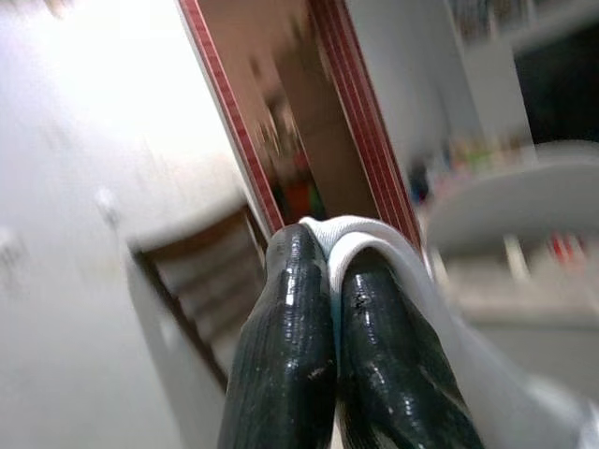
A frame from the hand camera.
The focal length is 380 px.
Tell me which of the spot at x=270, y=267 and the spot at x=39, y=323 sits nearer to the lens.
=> the spot at x=270, y=267
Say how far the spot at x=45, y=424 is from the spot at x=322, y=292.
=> about 101.8 cm
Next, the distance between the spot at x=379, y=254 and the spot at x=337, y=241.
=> about 0.9 cm
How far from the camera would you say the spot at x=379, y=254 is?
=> about 7.9 cm
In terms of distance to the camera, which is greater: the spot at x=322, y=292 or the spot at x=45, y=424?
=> the spot at x=45, y=424
